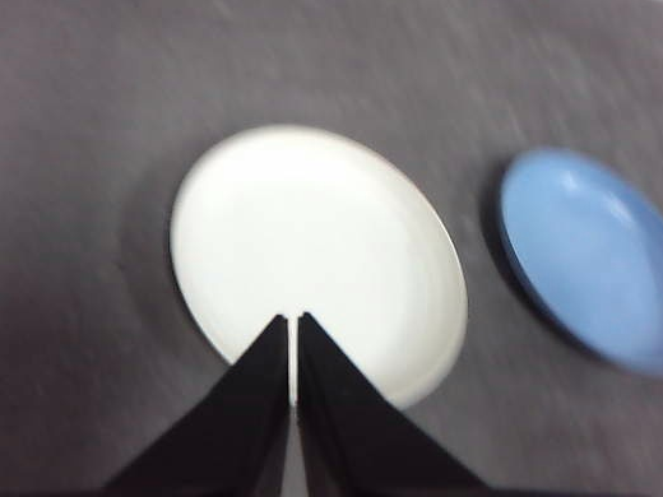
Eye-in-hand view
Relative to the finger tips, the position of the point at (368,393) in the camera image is lower.
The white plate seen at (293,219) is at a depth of 40.7 centimetres.
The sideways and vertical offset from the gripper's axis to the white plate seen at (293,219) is 0.1 centimetres to the left and 9.0 centimetres down.
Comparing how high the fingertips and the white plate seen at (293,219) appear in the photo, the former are lower.
